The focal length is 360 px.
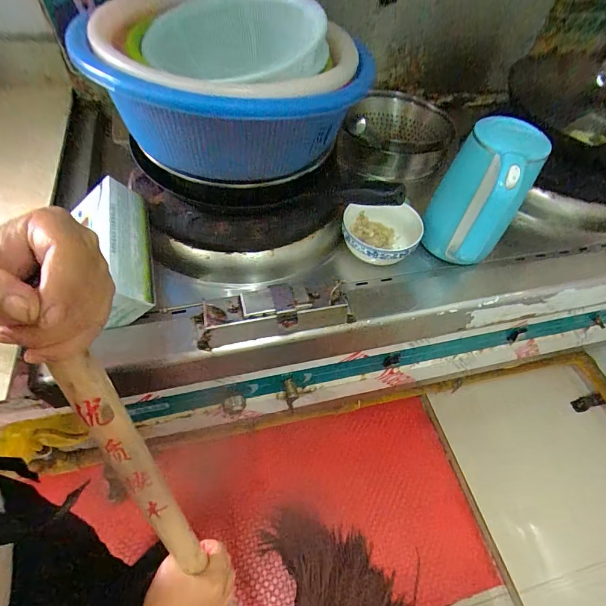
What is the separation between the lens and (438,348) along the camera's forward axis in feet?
2.53

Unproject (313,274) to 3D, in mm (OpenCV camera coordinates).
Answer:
(20, -54, 684)

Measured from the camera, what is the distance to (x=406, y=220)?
0.71 metres

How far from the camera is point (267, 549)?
1040 millimetres

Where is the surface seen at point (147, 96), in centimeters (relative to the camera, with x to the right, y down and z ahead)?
(-16.8, -22.3, 38.5)

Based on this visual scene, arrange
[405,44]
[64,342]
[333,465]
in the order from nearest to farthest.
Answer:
[64,342] < [405,44] < [333,465]

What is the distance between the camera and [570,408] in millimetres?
1321

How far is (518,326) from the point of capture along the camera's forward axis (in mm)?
776

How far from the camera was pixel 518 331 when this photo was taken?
80.7cm

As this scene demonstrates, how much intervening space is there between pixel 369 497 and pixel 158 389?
871 millimetres

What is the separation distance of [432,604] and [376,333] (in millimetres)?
907

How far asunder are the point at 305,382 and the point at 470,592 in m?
0.84

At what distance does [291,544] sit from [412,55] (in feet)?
4.75

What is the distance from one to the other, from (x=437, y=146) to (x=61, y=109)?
2.880 feet

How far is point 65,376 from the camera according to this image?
0.778 ft

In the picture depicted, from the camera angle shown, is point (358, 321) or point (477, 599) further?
point (477, 599)

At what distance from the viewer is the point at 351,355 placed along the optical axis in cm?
68.7

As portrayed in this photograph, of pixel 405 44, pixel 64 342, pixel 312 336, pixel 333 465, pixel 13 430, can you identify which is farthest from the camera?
pixel 333 465

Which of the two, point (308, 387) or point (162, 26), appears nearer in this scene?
point (162, 26)

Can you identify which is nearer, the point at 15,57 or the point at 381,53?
the point at 15,57

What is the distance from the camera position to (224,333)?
510 millimetres

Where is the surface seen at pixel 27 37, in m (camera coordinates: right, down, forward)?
(-0.597, -0.575, 0.770)

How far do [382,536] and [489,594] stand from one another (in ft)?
1.04
